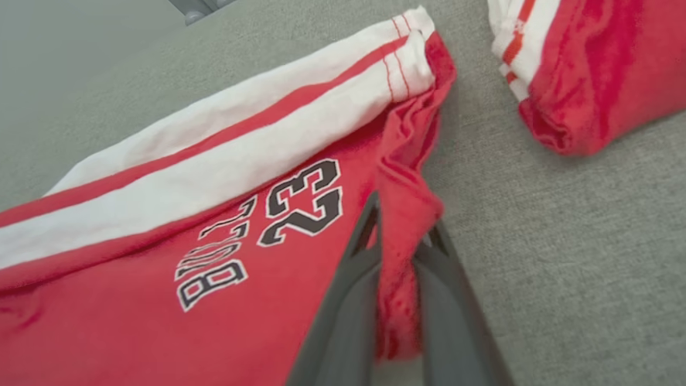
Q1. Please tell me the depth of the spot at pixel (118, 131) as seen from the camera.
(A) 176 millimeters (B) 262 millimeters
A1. (B) 262 millimeters

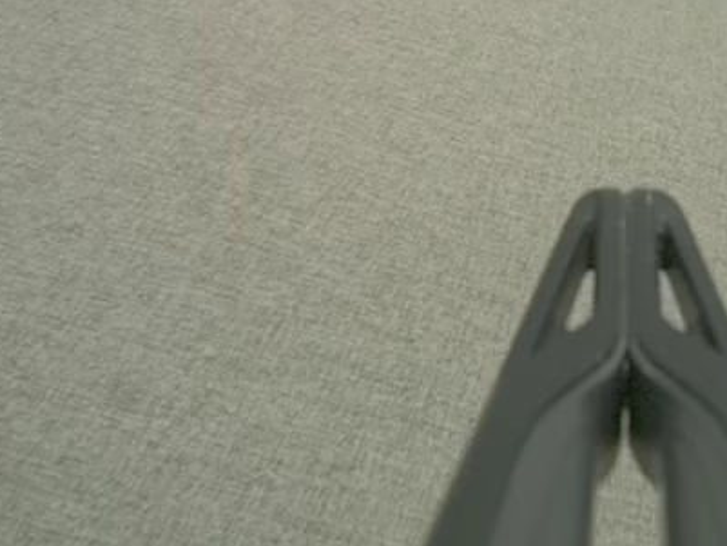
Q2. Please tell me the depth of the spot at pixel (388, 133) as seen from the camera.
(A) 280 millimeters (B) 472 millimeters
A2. (A) 280 millimeters

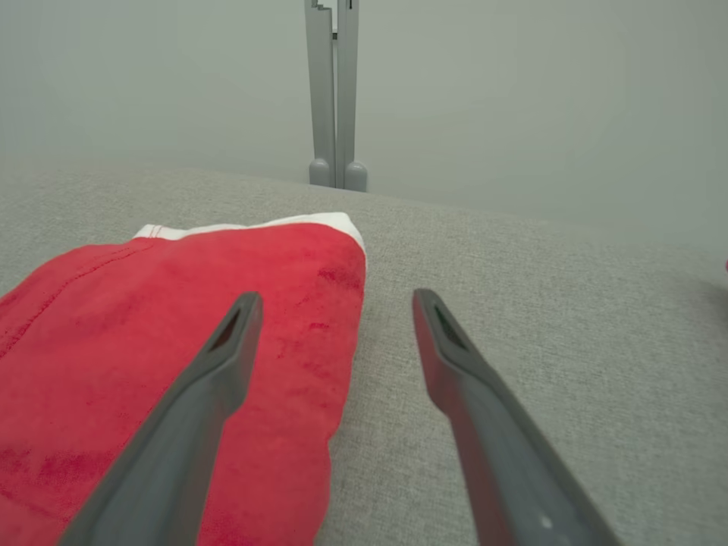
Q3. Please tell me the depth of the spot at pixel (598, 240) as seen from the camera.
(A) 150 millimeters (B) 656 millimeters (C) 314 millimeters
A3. (C) 314 millimeters

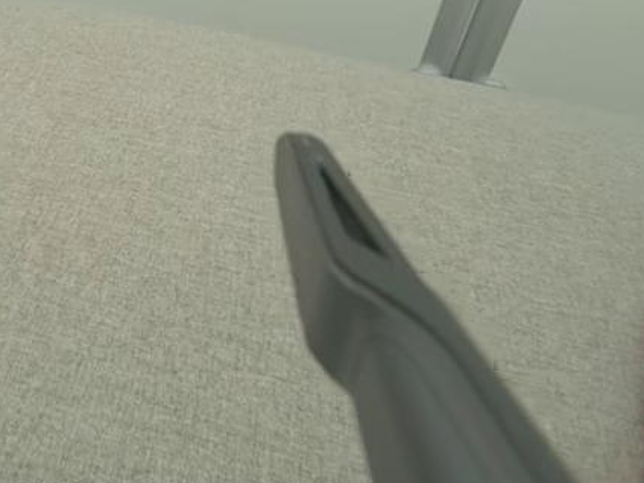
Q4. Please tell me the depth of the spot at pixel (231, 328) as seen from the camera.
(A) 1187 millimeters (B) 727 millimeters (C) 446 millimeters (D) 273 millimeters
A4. (D) 273 millimeters

